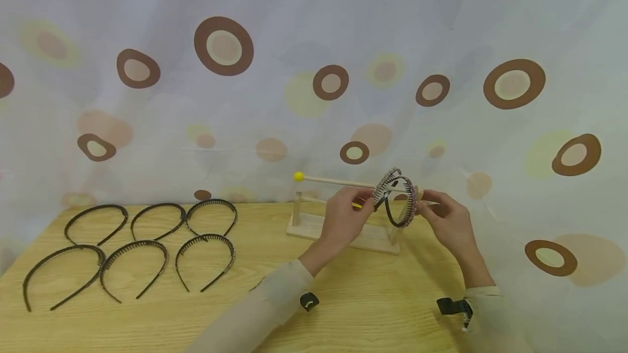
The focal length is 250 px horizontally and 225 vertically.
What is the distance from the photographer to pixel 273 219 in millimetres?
662

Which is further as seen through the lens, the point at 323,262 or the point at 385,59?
the point at 385,59

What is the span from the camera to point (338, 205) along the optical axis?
0.435 metres

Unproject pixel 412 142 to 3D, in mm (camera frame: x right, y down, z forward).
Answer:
(247, -96, 635)

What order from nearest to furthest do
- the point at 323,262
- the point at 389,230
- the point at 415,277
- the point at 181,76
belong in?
the point at 323,262 → the point at 181,76 → the point at 415,277 → the point at 389,230

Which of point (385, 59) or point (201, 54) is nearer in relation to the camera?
point (201, 54)

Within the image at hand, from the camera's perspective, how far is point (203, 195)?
2.211 ft

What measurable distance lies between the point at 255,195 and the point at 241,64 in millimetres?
369

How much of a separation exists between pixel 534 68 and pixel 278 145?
522 millimetres

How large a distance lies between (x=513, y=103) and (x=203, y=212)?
2.453 feet

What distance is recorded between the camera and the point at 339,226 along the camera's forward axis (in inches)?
16.62

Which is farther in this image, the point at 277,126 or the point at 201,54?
the point at 277,126

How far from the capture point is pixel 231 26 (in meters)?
0.428

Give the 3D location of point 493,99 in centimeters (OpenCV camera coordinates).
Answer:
(37.9, -17.9, 53.9)

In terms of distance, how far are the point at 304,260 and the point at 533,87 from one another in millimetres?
549

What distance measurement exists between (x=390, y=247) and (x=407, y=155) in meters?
0.265

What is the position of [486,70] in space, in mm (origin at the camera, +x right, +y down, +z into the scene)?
(348, -238, 516)

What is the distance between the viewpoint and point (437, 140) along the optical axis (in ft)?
2.098

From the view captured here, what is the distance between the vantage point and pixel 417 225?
0.652 metres

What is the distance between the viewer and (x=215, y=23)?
1.388 ft

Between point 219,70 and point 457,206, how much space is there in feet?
1.720

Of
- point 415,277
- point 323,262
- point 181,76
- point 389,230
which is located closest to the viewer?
point 323,262

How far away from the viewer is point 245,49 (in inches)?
17.74
